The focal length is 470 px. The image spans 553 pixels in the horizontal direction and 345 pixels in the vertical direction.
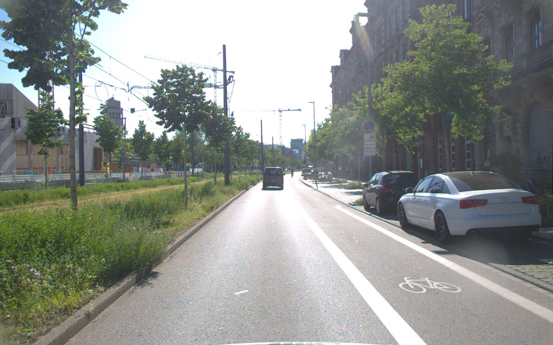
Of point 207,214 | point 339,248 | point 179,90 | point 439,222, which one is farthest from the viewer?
point 179,90

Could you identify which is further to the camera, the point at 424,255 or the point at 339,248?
the point at 339,248

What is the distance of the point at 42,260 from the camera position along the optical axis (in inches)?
242

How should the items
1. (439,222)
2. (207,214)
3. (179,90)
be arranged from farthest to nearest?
(179,90)
(207,214)
(439,222)

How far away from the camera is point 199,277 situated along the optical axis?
6.48 m

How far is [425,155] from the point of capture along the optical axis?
35173mm

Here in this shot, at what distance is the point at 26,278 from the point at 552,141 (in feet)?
64.6

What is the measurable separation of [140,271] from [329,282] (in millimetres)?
2629

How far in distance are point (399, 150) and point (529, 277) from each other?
35.2 m

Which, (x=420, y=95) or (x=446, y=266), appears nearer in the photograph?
(x=446, y=266)

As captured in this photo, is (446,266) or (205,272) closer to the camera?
(205,272)

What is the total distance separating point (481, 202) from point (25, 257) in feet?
25.6

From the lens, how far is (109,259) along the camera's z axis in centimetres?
583

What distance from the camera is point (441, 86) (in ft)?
56.2

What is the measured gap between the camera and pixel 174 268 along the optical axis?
722 centimetres

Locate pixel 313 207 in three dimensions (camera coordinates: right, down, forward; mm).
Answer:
(1378, 1539, 19973)

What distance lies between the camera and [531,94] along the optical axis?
20.1 metres

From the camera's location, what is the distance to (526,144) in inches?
835

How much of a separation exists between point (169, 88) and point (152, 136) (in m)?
31.2

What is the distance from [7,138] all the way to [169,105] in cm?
4192

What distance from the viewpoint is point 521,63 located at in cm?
1951

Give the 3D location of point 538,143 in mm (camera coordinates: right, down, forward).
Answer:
(11351, -1088, 20514)

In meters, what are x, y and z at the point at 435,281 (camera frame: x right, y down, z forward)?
(2.17, 1.49, 6.51)
